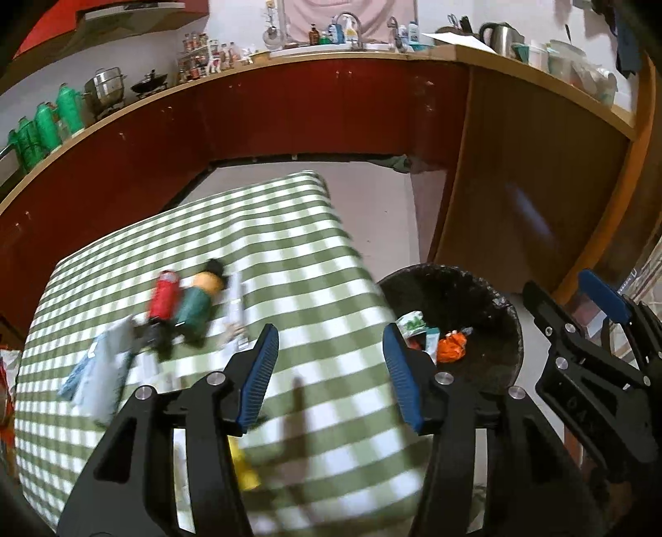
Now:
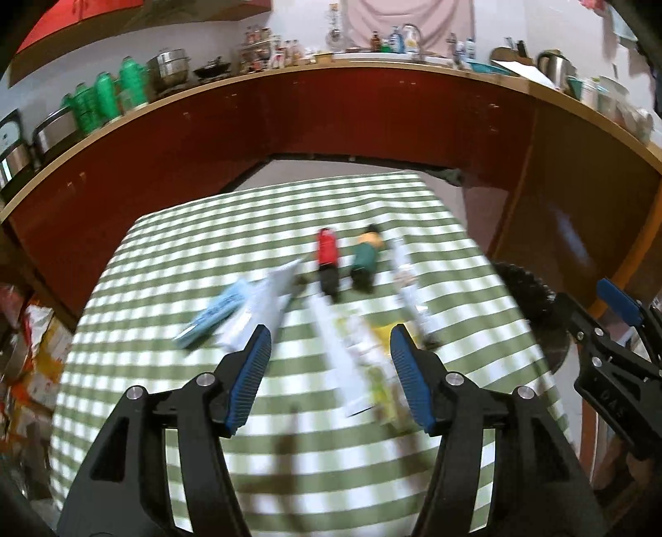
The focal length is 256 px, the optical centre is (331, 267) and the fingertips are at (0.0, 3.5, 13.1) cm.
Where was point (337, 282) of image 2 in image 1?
[169, 335]
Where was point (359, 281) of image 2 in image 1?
[187, 335]
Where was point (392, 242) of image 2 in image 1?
[235, 278]
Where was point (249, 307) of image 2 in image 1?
[87, 371]
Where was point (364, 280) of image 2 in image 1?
[190, 334]
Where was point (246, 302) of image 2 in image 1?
[87, 366]
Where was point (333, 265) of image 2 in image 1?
[163, 317]
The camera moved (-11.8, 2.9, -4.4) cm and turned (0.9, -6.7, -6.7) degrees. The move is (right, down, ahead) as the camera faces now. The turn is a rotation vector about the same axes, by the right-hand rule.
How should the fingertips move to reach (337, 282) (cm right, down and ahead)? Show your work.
In image 1: (169, 335)
Lens distortion: too large to triangulate
Depth by eye ≈ 20.9 cm
Right of the camera = (x - centre x) × depth / focal length = (337 - 331) × 20.9 / 256 = 0.5 cm
Down from the camera = (y - centre y) × depth / focal length = (282 - 267) × 20.9 / 256 = 1.2 cm
Offset = (right, down, depth) - fingertips = (0.5, 1.2, 20.9) - (0.0, 3.5, 13.1) = (0.5, -2.3, 7.8) cm
Between the fingers? no
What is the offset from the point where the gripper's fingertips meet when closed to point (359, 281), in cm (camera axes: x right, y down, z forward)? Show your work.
In image 1: (187, 335)
Lens distortion: too large to triangulate
Depth by eye ≈ 21.5 cm
Right of the camera = (x - centre x) × depth / focal length = (359 - 331) × 21.5 / 256 = 2.4 cm
Down from the camera = (y - centre y) × depth / focal length = (281 - 267) × 21.5 / 256 = 1.2 cm
Offset = (right, down, depth) - fingertips = (2.4, 1.2, 21.5) - (0.0, 3.5, 13.1) = (2.4, -2.3, 8.4) cm
Between the fingers? no
